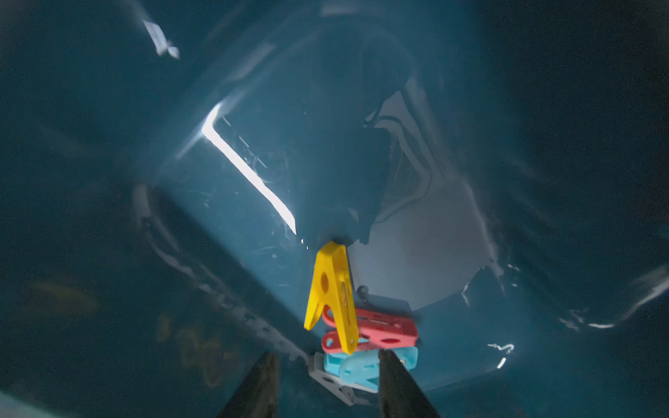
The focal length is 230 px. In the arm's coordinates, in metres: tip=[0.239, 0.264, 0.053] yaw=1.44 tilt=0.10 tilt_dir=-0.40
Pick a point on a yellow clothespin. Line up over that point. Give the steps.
Yellow clothespin: at (331, 292)
Spot straight below the gripper: (332, 313)
Error right in the image ≈ -0.001 m
Error up in the image ≈ 0.009 m
Image right, in the arm's axes = (cos(yaw), sin(yaw)) = (cos(1.44), sin(1.44)) = (0.130, 0.991)
Image up, in the arm's axes = (-sin(yaw), cos(yaw)) = (-0.991, 0.130)
Move = error right * image right + error up * image up = -0.001 * (0.130, 0.991) + 0.009 * (-0.991, 0.130) = (-0.009, 0.000) m
Goal = tip + move = (0.239, 0.264) + (-0.009, 0.000) = (0.230, 0.264) m
Distance to move = sqrt((-0.009)^2 + 0.000^2) = 0.009 m
Lined up before the move (within 0.02 m)? 0.009 < 0.02, so yes
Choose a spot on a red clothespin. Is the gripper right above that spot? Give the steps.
Red clothespin: at (389, 331)
Spot straight below the gripper: (332, 313)
Error right in the image ≈ 0.032 m
Error up in the image ≈ -0.026 m
Image right, in the arm's axes = (cos(yaw), sin(yaw)) = (cos(1.44), sin(1.44)) = (0.130, 0.991)
Image up, in the arm's axes = (-sin(yaw), cos(yaw)) = (-0.991, 0.130)
Move = error right * image right + error up * image up = 0.032 * (0.130, 0.991) + (-0.026) * (-0.991, 0.130) = (0.030, 0.028) m
Goal = tip + move = (0.239, 0.264) + (0.030, 0.028) = (0.269, 0.292) m
Distance to move = sqrt(0.030^2 + 0.028^2) = 0.041 m
Lined up (within 0.02 m)? 0.041 >= 0.02, so no
